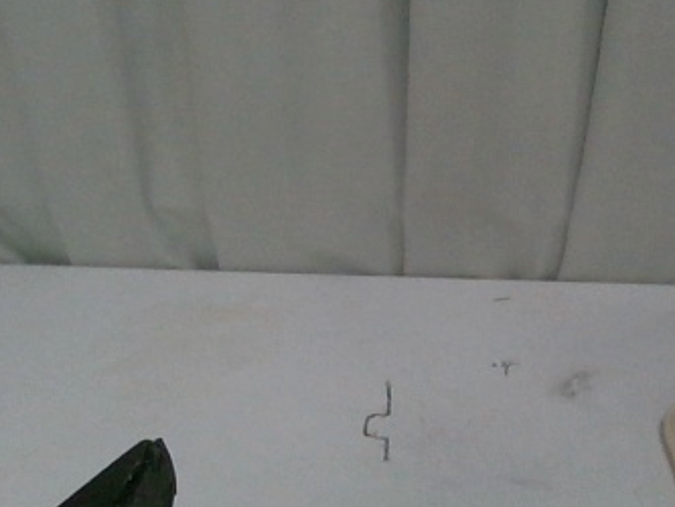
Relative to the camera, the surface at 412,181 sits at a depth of 55.2 cm.
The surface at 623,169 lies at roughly 52.7 cm from the camera.
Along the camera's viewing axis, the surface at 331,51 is 50.3 cm out.
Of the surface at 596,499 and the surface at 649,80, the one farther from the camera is the surface at 649,80.
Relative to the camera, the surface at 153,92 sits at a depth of 54.4 cm.
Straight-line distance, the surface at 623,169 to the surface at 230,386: 29.3 cm.
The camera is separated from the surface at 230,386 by 51.1 cm.
